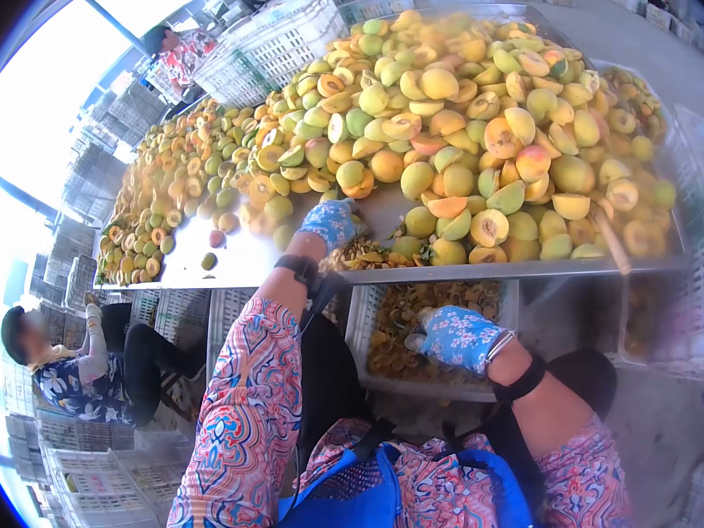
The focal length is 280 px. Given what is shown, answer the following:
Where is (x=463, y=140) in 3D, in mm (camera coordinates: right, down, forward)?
(176, -202, 394)

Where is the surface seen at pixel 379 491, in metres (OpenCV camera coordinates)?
(0.021, 0.212, 0.196)

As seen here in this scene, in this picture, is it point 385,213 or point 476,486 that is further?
point 385,213

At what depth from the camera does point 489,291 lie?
66.5 centimetres

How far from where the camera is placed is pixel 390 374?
24.49 inches

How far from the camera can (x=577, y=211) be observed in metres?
0.31

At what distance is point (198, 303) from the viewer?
1.17 meters

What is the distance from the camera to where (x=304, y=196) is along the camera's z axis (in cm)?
61.2

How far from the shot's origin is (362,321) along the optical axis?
2.089 ft

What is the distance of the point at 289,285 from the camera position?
35.3 centimetres

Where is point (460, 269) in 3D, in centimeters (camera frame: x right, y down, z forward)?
(15.0, 0.6, 36.9)

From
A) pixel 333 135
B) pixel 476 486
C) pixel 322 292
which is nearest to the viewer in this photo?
pixel 476 486

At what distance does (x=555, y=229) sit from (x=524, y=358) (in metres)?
0.21

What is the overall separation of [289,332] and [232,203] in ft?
1.86

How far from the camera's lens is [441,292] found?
2.244 ft

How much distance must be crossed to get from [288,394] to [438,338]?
0.19 metres

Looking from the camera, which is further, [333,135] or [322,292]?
[333,135]

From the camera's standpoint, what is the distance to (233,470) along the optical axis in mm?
170

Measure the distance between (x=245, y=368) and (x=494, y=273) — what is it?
0.34m

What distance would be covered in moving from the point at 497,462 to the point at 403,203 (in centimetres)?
45.0

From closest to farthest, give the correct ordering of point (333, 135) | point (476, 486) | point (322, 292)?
point (476, 486)
point (322, 292)
point (333, 135)

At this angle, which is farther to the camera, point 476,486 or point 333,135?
point 333,135

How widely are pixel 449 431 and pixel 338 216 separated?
16.14 inches
